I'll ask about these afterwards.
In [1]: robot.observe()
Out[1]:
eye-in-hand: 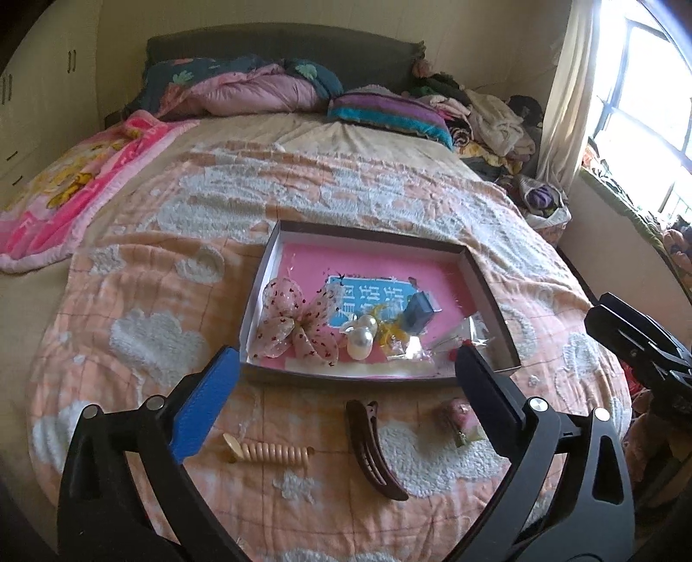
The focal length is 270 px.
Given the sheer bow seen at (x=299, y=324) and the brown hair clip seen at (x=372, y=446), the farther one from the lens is the sheer bow.
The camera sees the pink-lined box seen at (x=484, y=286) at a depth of 0.348 m.
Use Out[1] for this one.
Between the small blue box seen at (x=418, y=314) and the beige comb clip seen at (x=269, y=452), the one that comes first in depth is the beige comb clip.
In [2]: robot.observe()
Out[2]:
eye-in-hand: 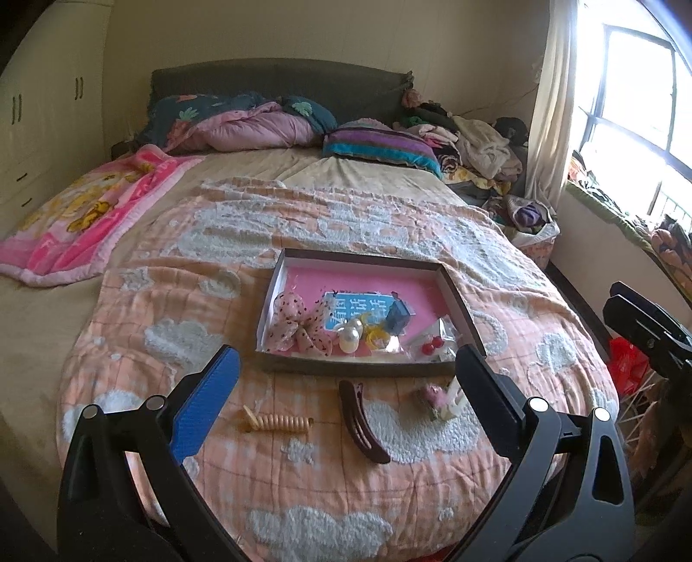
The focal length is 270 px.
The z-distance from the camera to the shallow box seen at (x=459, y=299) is 0.420 m.
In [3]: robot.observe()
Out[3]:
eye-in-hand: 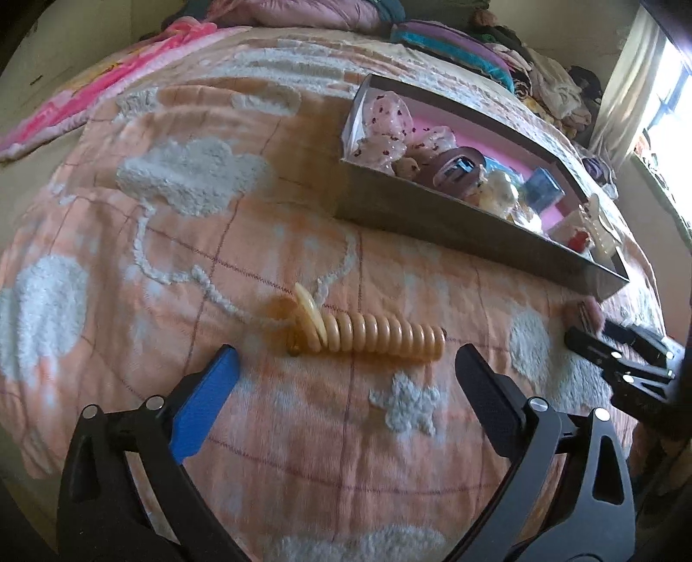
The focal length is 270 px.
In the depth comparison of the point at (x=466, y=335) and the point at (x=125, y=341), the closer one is the point at (x=125, y=341).
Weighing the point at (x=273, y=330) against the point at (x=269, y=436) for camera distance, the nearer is the point at (x=269, y=436).
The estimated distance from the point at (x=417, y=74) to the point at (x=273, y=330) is 0.589 m.
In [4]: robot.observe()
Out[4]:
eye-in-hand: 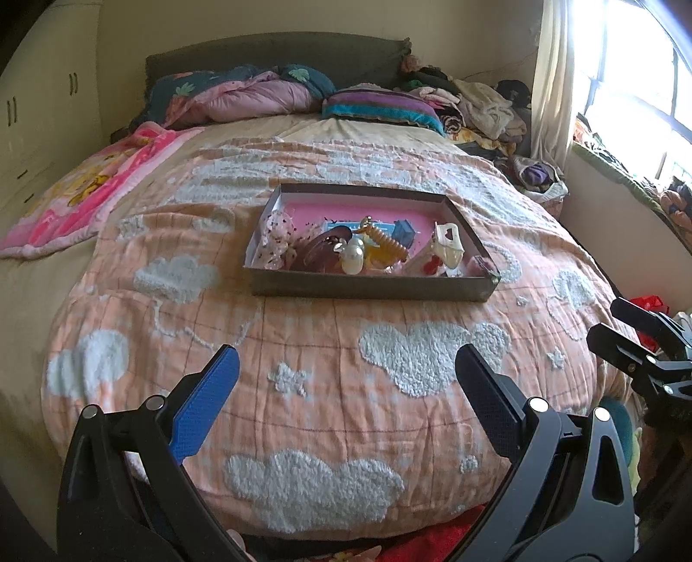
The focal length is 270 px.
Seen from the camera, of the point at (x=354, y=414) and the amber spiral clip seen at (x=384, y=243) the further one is the amber spiral clip seen at (x=384, y=243).
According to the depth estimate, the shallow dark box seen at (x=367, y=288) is 0.285 m from the camera.
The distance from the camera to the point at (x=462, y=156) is 0.764 m.
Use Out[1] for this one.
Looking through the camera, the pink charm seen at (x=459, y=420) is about 0.213 m away.
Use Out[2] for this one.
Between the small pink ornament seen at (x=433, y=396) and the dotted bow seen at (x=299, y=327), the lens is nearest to the small pink ornament.
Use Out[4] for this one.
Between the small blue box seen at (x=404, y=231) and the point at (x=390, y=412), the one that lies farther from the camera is the small blue box seen at (x=404, y=231).
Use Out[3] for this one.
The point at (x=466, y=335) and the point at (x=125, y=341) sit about 0.179 m from each other.
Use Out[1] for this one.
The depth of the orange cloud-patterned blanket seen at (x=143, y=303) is 0.262 m.
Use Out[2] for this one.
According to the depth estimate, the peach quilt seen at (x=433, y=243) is 0.641 m from the camera.
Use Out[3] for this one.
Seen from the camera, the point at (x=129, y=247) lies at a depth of 0.115 m.
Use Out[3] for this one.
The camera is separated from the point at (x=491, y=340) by 0.135 m.
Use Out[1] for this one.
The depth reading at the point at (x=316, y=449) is 0.200 m.
